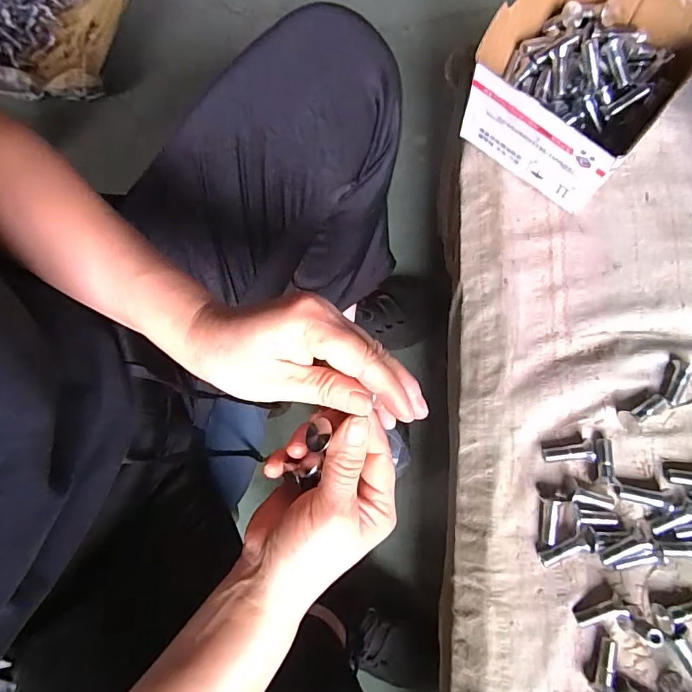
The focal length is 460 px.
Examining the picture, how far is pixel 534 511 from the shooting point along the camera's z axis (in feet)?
1.149

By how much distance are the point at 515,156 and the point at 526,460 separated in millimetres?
255

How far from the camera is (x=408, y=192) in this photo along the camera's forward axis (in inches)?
30.99

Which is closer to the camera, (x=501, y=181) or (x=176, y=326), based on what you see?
(x=176, y=326)

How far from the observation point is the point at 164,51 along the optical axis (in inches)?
34.85

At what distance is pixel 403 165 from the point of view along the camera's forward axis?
31.20 inches

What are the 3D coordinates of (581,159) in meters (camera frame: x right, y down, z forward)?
(0.176, -0.139, 0.339)

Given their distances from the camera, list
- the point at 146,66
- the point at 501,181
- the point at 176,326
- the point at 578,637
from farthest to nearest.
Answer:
the point at 146,66 → the point at 501,181 → the point at 578,637 → the point at 176,326

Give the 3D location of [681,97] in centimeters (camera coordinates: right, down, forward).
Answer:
(30.8, -22.8, 41.4)

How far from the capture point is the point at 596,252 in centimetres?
39.0

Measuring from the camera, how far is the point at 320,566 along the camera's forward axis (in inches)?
9.84

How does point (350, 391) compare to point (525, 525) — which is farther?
point (525, 525)

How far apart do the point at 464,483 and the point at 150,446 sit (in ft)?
0.820

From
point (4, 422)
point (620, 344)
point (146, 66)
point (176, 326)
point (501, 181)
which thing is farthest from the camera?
point (146, 66)

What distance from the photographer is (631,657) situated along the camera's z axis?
1.055ft

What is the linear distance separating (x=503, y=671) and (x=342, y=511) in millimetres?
211

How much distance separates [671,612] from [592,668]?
0.230 ft

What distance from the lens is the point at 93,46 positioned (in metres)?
0.868

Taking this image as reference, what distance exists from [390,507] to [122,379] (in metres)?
0.214

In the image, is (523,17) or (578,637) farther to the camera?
(523,17)

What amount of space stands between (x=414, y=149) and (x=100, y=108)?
1.873 feet

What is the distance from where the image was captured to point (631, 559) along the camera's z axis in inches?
12.91

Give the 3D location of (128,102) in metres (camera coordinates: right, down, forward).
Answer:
(-0.393, -0.441, 0.867)
